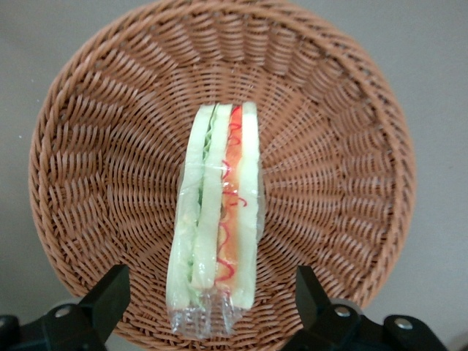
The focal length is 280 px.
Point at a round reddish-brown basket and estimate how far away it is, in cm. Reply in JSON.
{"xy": [122, 102], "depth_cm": 23.9}
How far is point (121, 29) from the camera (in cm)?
19.5
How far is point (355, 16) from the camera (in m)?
0.242
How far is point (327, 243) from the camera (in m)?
0.265
